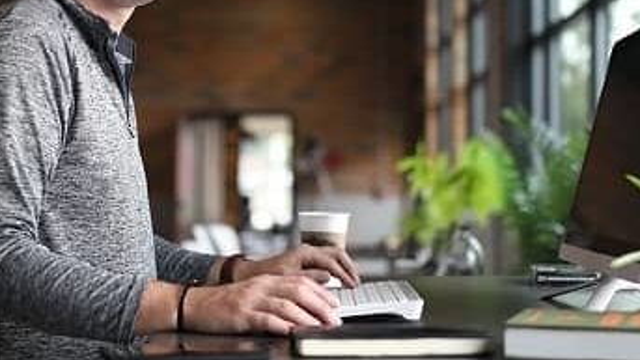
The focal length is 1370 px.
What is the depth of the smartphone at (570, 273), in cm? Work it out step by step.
Edges: (530, 275), (601, 273)
Actual size parallel to the image plane: about 13.1 cm
Size in the image = sqrt((601 - 530)^2 + (275 - 273)^2) = 71 px
Depth = focal length * actual size / size in the image = 1370 * 13.1 / 71 = 252.8 cm
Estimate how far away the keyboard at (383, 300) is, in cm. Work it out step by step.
Edges: (336, 298), (423, 300)
Actual size parallel to the image plane: about 12.4 cm
Size in the image = sqrt((423 - 336)^2 + (300 - 298)^2) = 87 px
Depth = focal length * actual size / size in the image = 1370 * 12.4 / 87 = 195.3 cm
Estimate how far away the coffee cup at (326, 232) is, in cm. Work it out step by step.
Edges: (296, 229), (348, 229)
Actual size parallel to the image plane: about 8.4 cm
Size in the image = 348 - 296 = 52 px
Depth = focal length * actual size / size in the image = 1370 * 8.4 / 52 = 221.3 cm
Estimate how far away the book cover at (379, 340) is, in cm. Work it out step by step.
Edges: (292, 340), (489, 339)
Actual size parallel to the image plane: about 22.2 cm
Size in the image = sqrt((489 - 292)^2 + (340 - 339)^2) = 197 px
Depth = focal length * actual size / size in the image = 1370 * 22.2 / 197 = 154.4 cm
